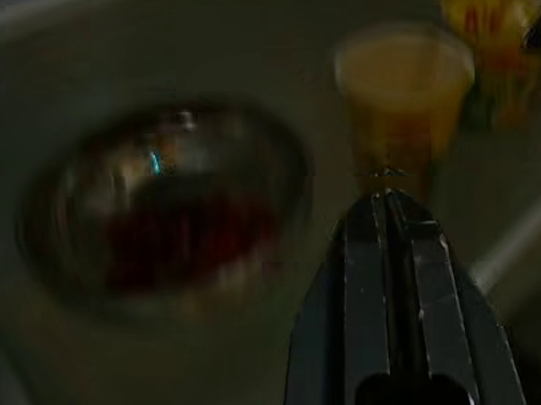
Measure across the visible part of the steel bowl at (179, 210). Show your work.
True span: about 16.8 cm
Endpoints: (19, 232), (309, 193)
Span in the image = sqrt((309 - 19)^2 + (232 - 193)^2) = 293 px
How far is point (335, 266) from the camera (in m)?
0.081
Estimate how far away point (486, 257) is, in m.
0.389
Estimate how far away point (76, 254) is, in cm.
31.6
